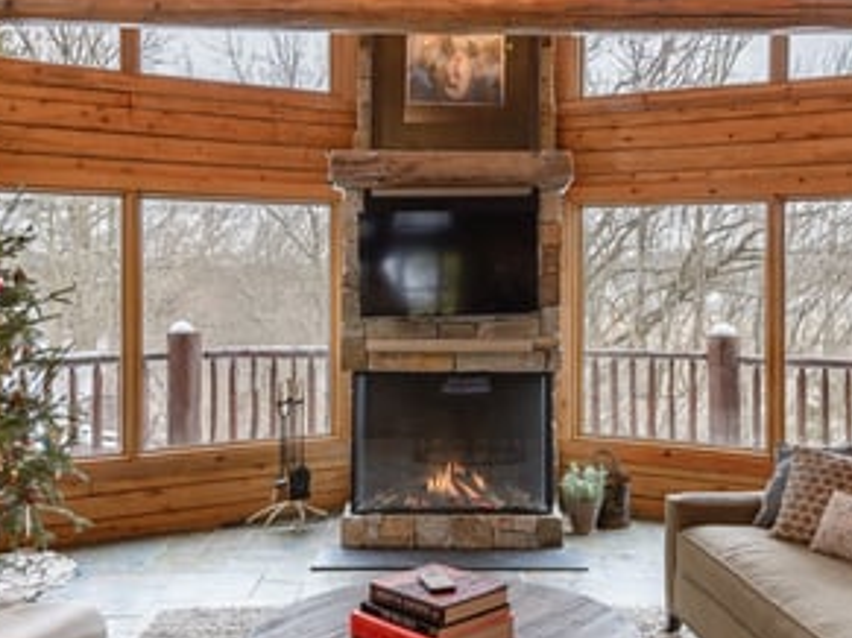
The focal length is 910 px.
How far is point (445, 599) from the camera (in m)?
2.430
